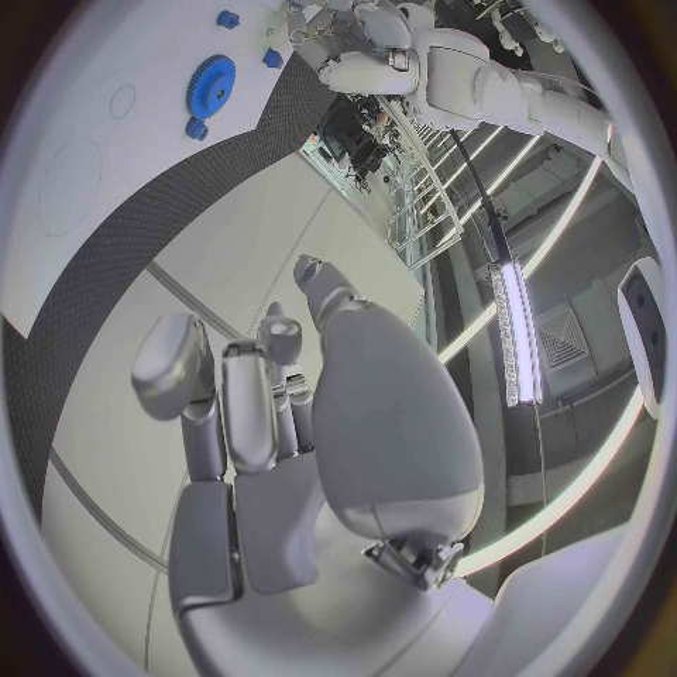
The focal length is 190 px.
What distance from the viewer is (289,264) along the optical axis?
1125 millimetres

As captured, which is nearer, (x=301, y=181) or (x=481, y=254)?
(x=301, y=181)

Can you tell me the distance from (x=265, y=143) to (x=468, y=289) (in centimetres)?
296.6

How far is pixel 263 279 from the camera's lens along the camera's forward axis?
1096 millimetres

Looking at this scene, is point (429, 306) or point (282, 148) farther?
point (429, 306)

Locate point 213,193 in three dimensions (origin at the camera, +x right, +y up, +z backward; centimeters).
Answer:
(-22.2, 21.8, -28.0)

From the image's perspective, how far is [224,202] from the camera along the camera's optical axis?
94.8 centimetres

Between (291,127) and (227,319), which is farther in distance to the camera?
(227,319)

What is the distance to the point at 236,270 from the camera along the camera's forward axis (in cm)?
102.6

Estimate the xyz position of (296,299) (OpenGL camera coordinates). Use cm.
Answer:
(-21.3, 18.9, -115.6)

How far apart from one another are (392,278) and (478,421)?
1.827 m

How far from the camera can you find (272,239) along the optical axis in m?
1.091

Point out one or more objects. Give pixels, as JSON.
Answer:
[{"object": "blue gear", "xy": [213, 85]}]

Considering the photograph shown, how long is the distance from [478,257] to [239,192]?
10.624ft

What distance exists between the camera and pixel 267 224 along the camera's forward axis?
1.067 meters

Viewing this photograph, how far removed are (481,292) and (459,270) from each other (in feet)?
1.731

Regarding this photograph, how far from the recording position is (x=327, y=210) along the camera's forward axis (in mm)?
1160

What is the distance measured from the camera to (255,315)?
3.587 ft
